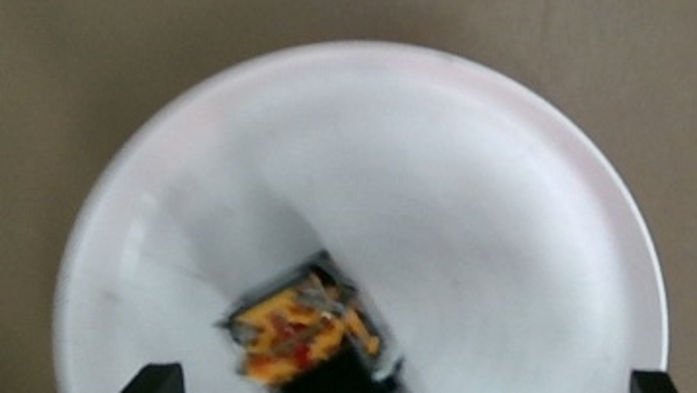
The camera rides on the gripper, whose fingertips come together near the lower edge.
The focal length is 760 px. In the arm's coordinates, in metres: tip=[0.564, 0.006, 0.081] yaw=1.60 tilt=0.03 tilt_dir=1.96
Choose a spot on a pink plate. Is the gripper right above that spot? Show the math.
Pink plate: pixel (479, 131)
Spot straight below the gripper: (419, 278)
Error right in the image ~ 0.018 m
Error up in the image ~ 0.046 m
Image right, in the arm's axes = (cos(yaw), sin(yaw)) = (cos(1.60), sin(1.60)) = (-0.029, 1.000)
Image up, in the arm's axes = (-sin(yaw), cos(yaw)) = (-1.000, -0.029)
Move = error right * image right + error up * image up = 0.018 * (-0.029, 1.000) + 0.046 * (-1.000, -0.029) = (-0.047, 0.017) m
New position = tip + move = (0.564, 0.006) + (-0.047, 0.017) = (0.517, 0.023) m
Length of the move = sqrt((-0.047)**2 + 0.017**2) = 0.050 m
Lined up (within 0.02 m)? 0.050 >= 0.02, so no
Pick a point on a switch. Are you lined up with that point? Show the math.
Switch: pixel (321, 374)
Spot straight below the gripper: (419, 278)
Error right in the image ~ -0.029 m
Error up in the image ~ -0.021 m
Image right, in the arm's axes = (cos(yaw), sin(yaw)) = (cos(1.60), sin(1.60)) = (-0.029, 1.000)
Image up, in the arm's axes = (-sin(yaw), cos(yaw)) = (-1.000, -0.029)
Move = error right * image right + error up * image up = -0.029 * (-0.029, 1.000) + (-0.021) * (-1.000, -0.029) = (0.022, -0.028) m
New position = tip + move = (0.564, 0.006) + (0.022, -0.028) = (0.586, -0.022) m
Length of the move = sqrt(0.022**2 + (-0.028)**2) = 0.036 m
Lined up (within 0.02 m)? 0.036 >= 0.02, so no
